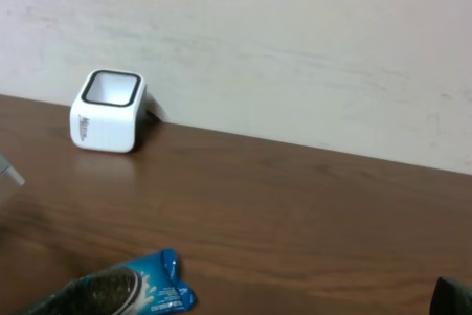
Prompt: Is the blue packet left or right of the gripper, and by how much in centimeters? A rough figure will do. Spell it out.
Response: Nine centimetres to the left.

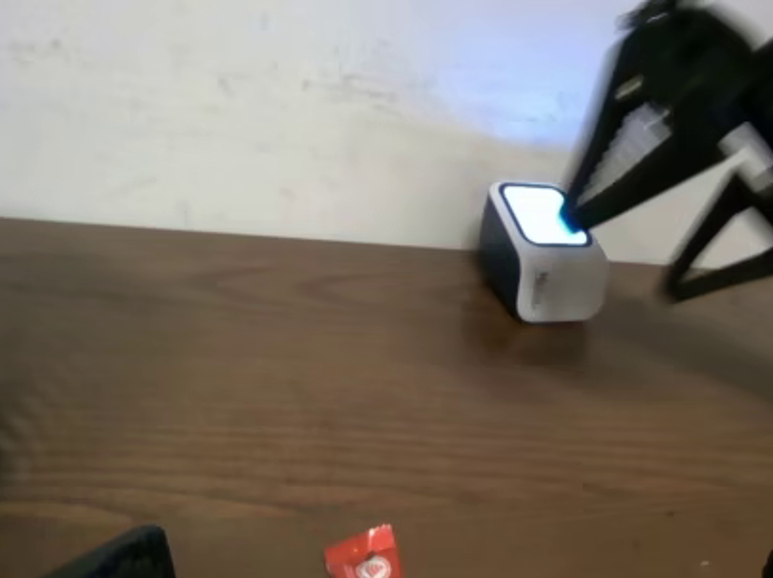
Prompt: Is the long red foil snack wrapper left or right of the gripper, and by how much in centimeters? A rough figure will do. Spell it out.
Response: Five centimetres to the left.

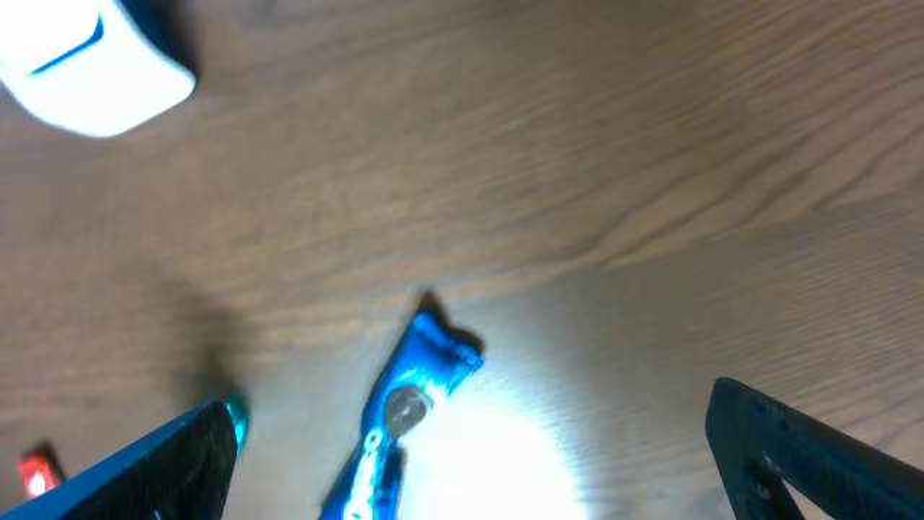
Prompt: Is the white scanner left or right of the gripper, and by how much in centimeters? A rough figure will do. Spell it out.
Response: Twenty-three centimetres to the left.

